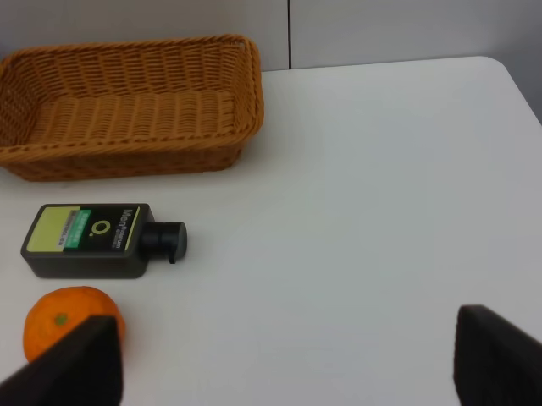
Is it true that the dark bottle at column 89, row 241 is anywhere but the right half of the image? yes
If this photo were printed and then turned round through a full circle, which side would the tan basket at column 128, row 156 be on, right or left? left
